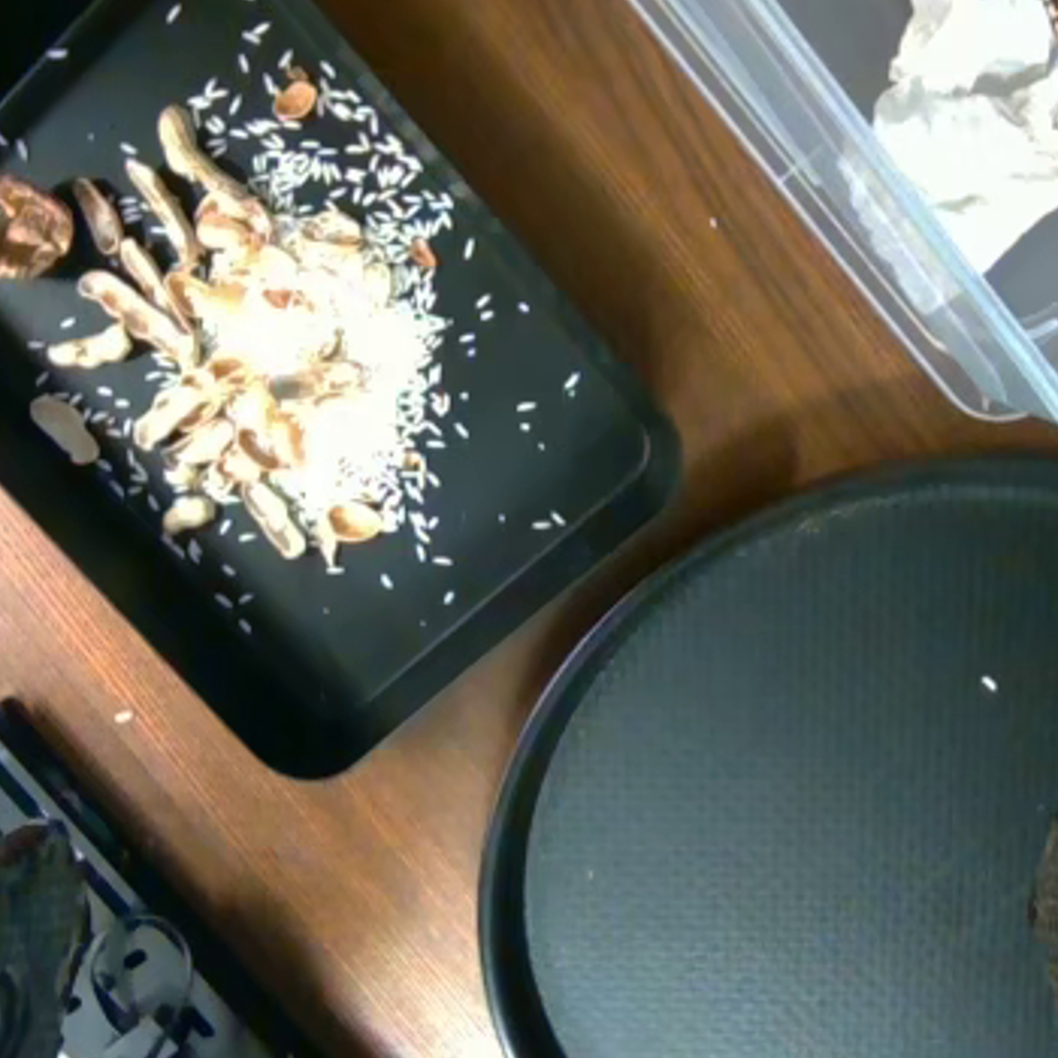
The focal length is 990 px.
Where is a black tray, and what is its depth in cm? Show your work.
Position in the image: (312, 666)
Endpoints: (31, 512), (425, 141)
Apparent span = √((425 - 31)² + (512 - 141)²) = 541 px
Physical span ≈ 19.3 cm
Depth = focal length × physical span / apparent span = 990 × 19.3 / 541 = 35.3 cm
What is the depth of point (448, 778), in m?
0.387
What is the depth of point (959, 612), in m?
0.360
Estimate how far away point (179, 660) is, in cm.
35.2
